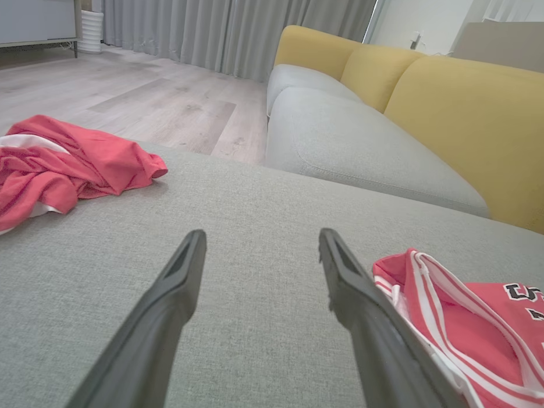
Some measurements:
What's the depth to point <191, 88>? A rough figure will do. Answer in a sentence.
The range from the camera to point <191, 88> is 96 in.
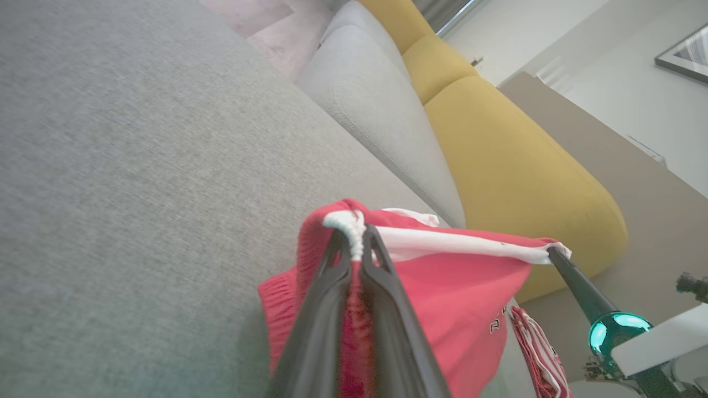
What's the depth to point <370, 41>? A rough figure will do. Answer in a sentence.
The range from the camera to point <370, 41> is 47 in.
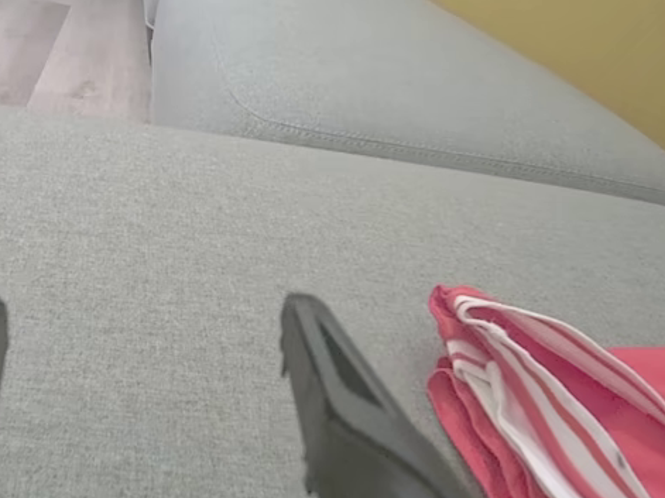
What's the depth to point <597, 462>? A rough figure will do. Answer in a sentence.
The range from the camera to point <597, 462> is 9 in.
